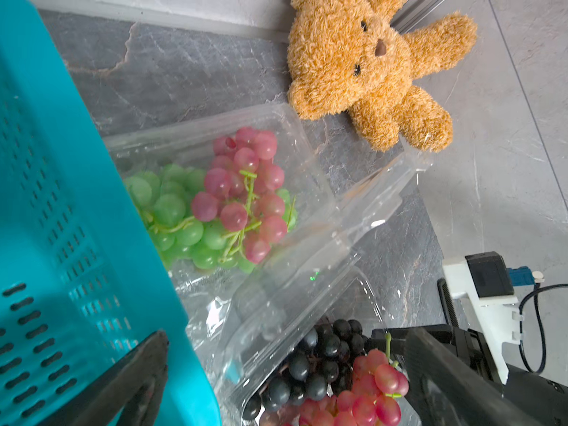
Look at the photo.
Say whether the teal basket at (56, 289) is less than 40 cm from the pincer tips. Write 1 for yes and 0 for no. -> 1
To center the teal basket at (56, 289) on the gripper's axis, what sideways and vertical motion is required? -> 14.4 cm to the left / 2.3 cm down
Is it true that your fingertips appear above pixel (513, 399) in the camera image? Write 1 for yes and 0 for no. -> 1
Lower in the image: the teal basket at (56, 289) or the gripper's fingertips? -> the gripper's fingertips
